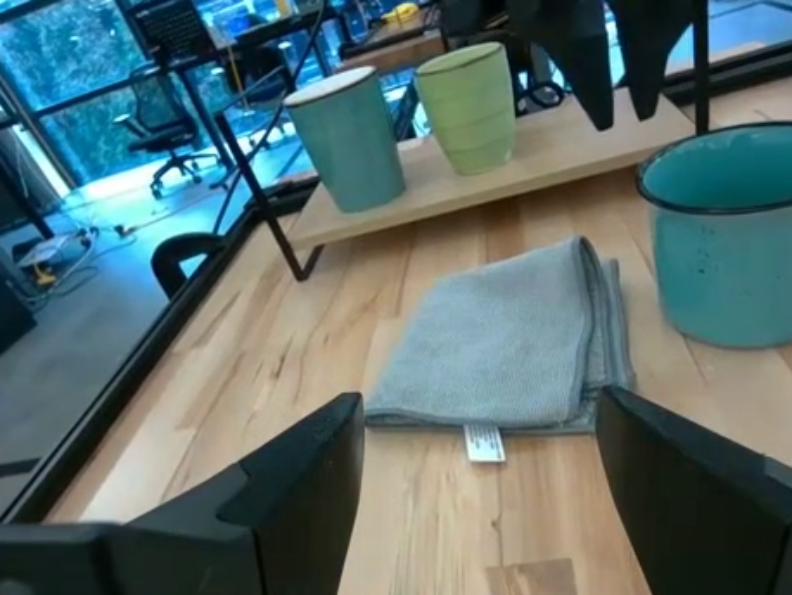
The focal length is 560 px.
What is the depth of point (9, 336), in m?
3.06
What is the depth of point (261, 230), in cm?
75.4
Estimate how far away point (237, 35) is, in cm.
351.5
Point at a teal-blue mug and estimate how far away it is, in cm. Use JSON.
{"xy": [760, 189], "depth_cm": 34.0}
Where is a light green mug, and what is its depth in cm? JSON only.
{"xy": [464, 80], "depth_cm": 49.9}
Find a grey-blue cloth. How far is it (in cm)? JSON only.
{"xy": [510, 353], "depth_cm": 36.2}
